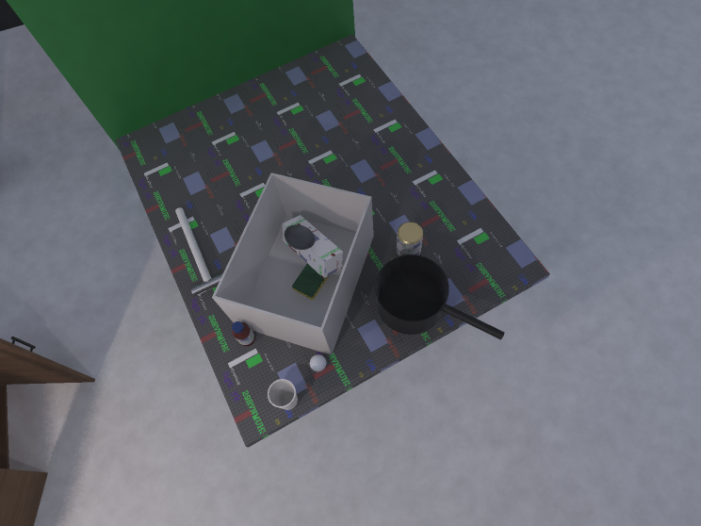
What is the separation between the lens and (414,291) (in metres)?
1.454

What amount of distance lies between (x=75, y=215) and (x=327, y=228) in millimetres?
1689

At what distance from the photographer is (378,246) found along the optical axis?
1.533 m

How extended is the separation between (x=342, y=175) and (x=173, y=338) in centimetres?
115.2

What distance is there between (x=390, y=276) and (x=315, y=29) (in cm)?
101.9

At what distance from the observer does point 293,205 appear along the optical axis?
1.532 metres

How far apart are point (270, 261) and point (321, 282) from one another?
18.7 cm

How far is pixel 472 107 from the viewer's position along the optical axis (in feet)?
8.870

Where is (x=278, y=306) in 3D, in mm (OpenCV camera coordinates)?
(-214, 130, 1463)

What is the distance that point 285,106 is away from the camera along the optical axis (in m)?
1.812

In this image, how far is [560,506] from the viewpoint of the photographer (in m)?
1.834

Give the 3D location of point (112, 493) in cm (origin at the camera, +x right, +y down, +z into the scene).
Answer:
(-95.0, 92.1, 195.9)

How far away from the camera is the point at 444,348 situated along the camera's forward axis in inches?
83.79

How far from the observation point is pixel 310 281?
4.801 ft

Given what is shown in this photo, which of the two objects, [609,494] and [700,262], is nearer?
[609,494]

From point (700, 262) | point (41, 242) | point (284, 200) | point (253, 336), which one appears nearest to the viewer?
point (253, 336)

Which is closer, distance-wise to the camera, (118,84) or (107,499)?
(118,84)
